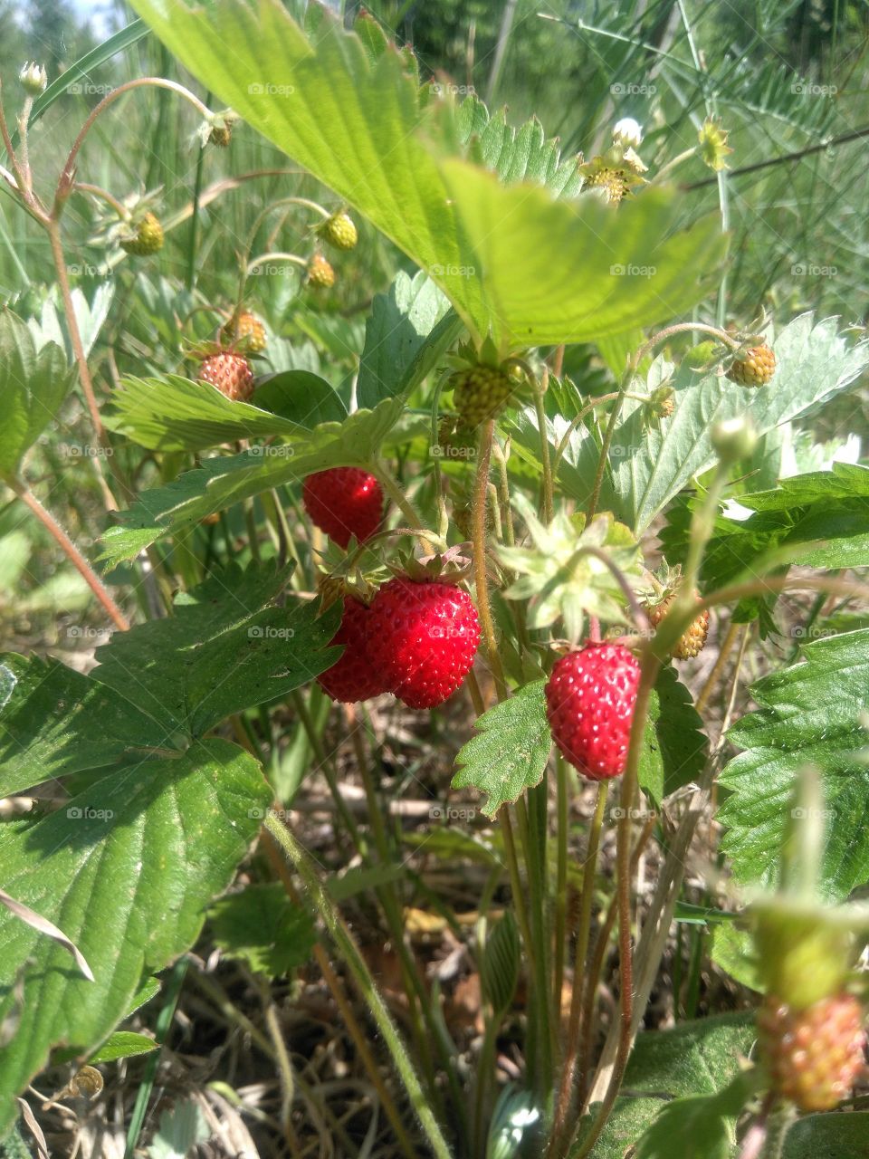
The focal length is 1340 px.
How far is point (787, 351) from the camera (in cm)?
18.1
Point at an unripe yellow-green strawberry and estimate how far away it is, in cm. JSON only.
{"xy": [691, 633], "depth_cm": 16.4}
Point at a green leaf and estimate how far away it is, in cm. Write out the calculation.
Location: (247, 480)
Opposite edges: (103, 541), (402, 408)
Size in pixels = √((402 − 103)² + (541 − 408)²) = 327 px
True size ≈ 3.7 cm
Depth = focal length × true size / size in pixels = 1340 × 3.7 / 327 = 15.2 cm
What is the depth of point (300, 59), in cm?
13.4
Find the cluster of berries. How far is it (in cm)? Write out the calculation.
Location: (397, 616)
Opposite edges: (328, 470), (433, 706)
Size in pixels = √((433 − 328)² + (706 − 470)²) = 258 px
True size ≈ 3.0 cm
Depth = focal length × true size / size in pixels = 1340 × 3.0 / 258 = 15.6 cm
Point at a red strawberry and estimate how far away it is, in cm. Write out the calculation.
Location: (594, 707)
Opposite edges: (591, 779), (596, 645)
Size in pixels = √((596 − 591)² + (779 − 645)²) = 134 px
True size ≈ 1.4 cm
Depth = focal length × true size / size in pixels = 1340 × 1.4 / 134 = 14.0 cm
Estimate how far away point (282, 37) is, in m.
0.133
